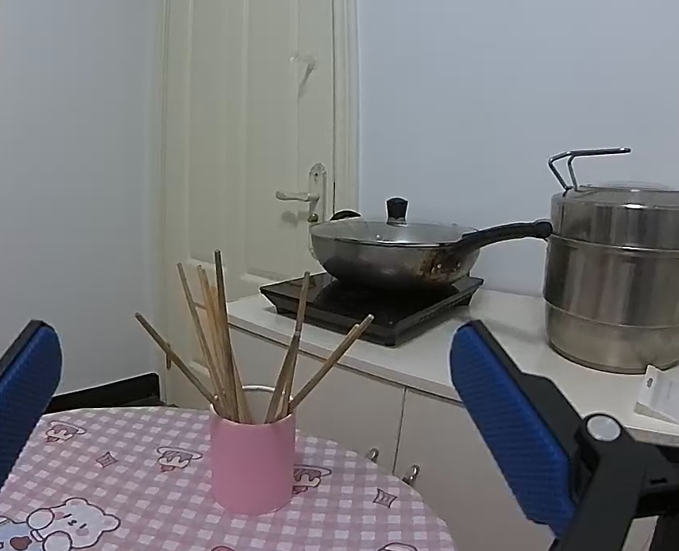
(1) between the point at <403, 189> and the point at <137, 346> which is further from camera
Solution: point at <137, 346>
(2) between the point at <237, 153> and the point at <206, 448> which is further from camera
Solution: point at <237, 153>
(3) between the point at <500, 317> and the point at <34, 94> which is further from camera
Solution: point at <34, 94>
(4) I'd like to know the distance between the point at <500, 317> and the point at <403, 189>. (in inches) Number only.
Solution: 16.8
